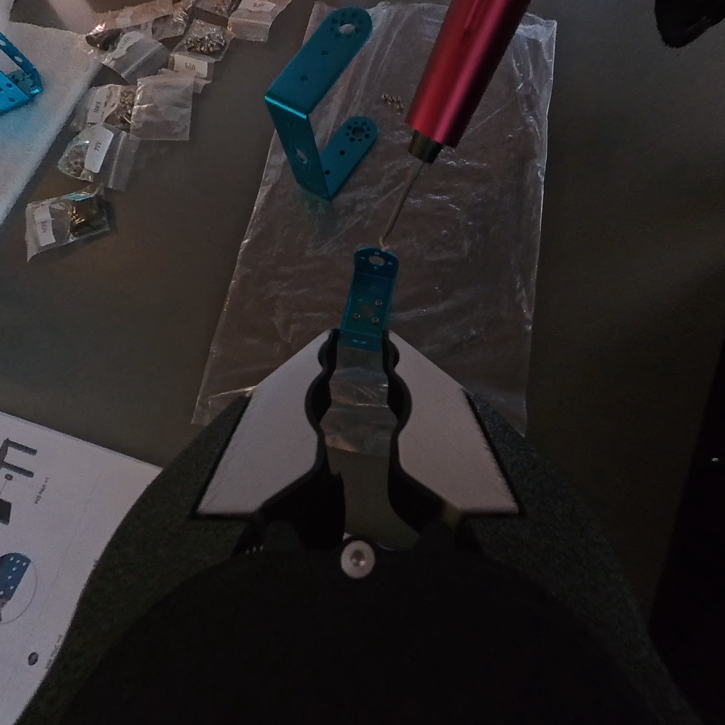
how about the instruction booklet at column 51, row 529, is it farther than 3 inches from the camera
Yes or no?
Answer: yes
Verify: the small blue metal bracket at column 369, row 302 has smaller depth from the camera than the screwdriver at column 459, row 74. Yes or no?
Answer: no
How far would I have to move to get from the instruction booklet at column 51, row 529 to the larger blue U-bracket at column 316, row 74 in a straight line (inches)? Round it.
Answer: roughly 11 inches
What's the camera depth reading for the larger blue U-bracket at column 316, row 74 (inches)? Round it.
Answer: roughly 6 inches
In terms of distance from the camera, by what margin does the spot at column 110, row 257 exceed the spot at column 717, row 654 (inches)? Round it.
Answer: roughly 3 inches
